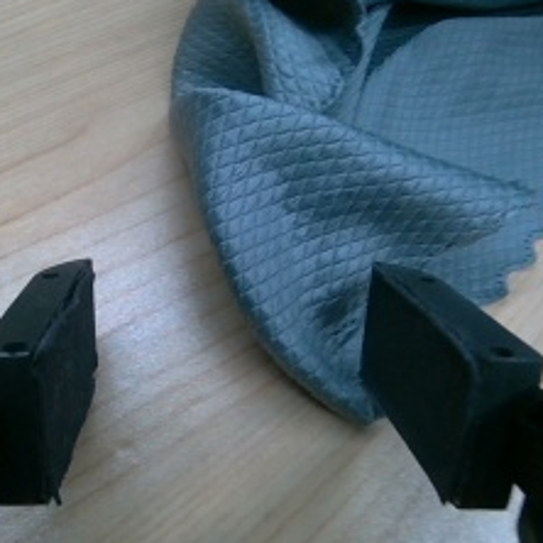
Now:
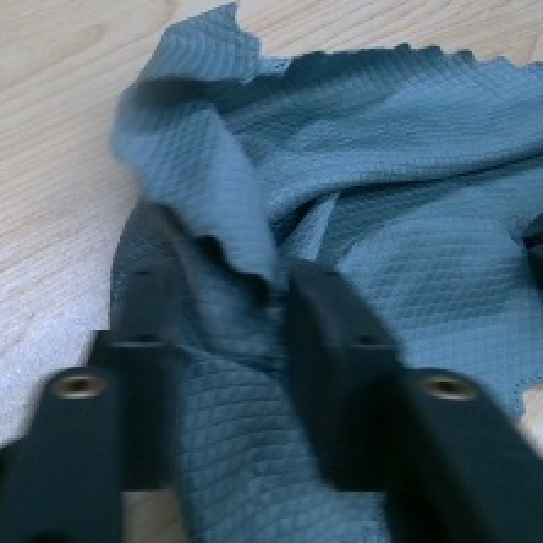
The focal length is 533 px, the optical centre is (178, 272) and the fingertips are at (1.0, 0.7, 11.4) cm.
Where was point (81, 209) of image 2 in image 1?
[136, 36]
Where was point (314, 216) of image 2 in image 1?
[368, 20]
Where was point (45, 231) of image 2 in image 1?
[103, 51]
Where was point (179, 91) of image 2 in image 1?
out of view
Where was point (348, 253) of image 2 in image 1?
[394, 54]
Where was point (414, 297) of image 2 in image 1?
[465, 94]
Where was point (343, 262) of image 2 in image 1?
[395, 59]
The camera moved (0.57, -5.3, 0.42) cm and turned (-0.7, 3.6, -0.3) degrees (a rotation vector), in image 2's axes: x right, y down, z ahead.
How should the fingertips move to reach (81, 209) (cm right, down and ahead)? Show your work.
Match in image 1: (136, 36)
Lens distortion: small
Without the rotation = (136, 36) rotated by (0.7, -3.6, 0.3) degrees = (103, 26)
Disparity in y = 26 - 209 = -183 px
Pixels from centre = 26 - 272 = -246 px
Depth = (focal length * move down - pixels from centre * move ahead) / disparity = (533 * (-5.3) - (-246) * 0.42) / (-183) = (-2824.9 - (-103.32)) / (-183) = -2721.58 / (-183) = 14.9 cm
Right of the camera = (x - centre x) * depth / focal length = (81 - 178) * 14.9 / 533 = -2.7 cm
Down from the camera = (y - centre y) * depth / focal length = (209 - 272) * 14.9 / 533 = -1.8 cm
From the fingertips = (right, down, depth) - fingertips = (-2.7, -1.8, 14.9) - (1.0, 0.7, 11.4) = (-3.7, -2.5, 3.5) cm
Would closing now pinch that exact spot? no
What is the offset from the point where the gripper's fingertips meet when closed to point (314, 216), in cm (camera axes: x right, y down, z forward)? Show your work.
Match in image 1: (368, 20)
Lens distortion: small
Without the rotation = (368, 20) rotated by (0.7, -3.6, 0.3) degrees = (333, 18)
Disparity in y = 18 - 216 = -198 px
Pixels from centre = 18 - 272 = -254 px
Depth = (focal length * move down - pixels from centre * move ahead) / disparity = (533 * (-5.3) - (-254) * 0.42) / (-198) = (-2824.9 - (-106.68)) / (-198) = -2718.22 / (-198) = 13.7 cm
Right of the camera = (x - centre x) * depth / focal length = (314 - 178) * 13.7 / 533 = 3.5 cm
Down from the camera = (y - centre y) * depth / focal length = (216 - 272) * 13.7 / 533 = -1.4 cm
From the fingertips = (right, down, depth) - fingertips = (3.5, -1.4, 13.7) - (1.0, 0.7, 11.4) = (2.5, -2.1, 2.3) cm
Would closing now pinch that exact spot? no
